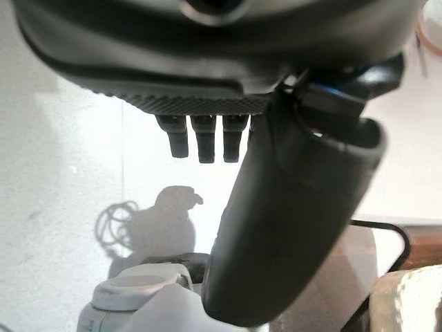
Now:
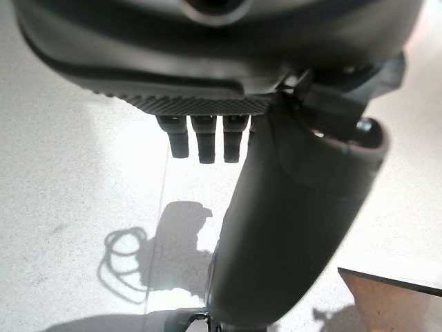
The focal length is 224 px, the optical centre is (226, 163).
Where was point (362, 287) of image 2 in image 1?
hidden
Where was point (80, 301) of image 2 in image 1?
[66, 268]
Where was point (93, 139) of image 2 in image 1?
[47, 131]
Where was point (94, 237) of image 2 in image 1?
[67, 218]
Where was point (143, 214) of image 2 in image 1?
[108, 193]
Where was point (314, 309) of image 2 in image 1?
hidden
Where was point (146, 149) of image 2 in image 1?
[101, 134]
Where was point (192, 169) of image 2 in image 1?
[147, 148]
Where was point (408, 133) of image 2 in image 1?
hidden
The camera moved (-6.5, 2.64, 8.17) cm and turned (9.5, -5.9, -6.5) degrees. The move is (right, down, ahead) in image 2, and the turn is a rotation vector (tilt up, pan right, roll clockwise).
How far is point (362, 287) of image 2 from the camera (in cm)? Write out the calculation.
In image 1: hidden, so can't triangulate
Depth by eye ≈ 50.6 cm
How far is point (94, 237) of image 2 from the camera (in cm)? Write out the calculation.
In image 1: (67, 218)
Lens distortion: small
Without the rotation = (67, 218) rotated by (-9.5, 5.9, 6.5) degrees = (86, 237)
Shift in x = 86 − 94 = -8 px, too small to triangulate
Depth by eye ≈ 42.5 cm
